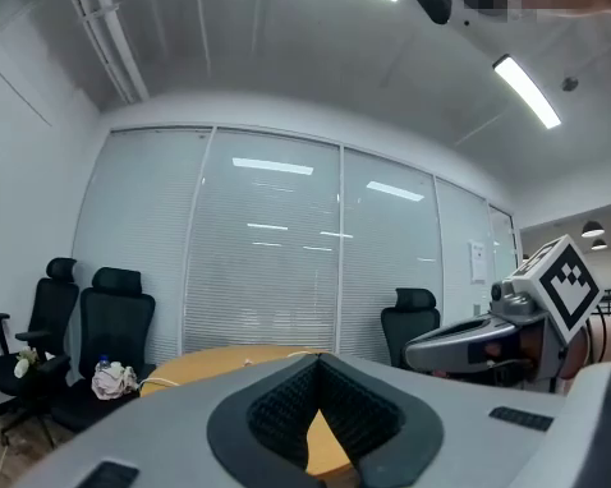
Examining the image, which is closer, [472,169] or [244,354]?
[244,354]

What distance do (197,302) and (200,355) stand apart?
397 millimetres

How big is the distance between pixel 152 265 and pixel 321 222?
1.235 metres

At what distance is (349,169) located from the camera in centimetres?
155.3

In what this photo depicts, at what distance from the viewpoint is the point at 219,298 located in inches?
46.59

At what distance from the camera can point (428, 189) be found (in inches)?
67.46

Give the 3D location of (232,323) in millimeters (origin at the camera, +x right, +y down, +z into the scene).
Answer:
(-489, 518, 1164)

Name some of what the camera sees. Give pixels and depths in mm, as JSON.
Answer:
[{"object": "table", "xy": [229, 360], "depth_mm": 827}]

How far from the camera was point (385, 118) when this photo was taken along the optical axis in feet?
5.899

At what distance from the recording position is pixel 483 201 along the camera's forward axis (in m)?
1.936

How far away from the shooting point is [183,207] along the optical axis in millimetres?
1258

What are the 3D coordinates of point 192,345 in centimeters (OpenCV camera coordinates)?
(-76.3, 65.9, 108.3)

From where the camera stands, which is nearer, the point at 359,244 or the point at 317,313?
the point at 317,313

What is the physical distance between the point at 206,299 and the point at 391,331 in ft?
4.057

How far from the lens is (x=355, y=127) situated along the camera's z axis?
1.686 metres

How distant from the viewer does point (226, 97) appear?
4.903 feet

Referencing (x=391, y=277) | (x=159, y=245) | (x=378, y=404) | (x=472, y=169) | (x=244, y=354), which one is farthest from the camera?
(x=472, y=169)

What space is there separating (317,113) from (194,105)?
1.110 m
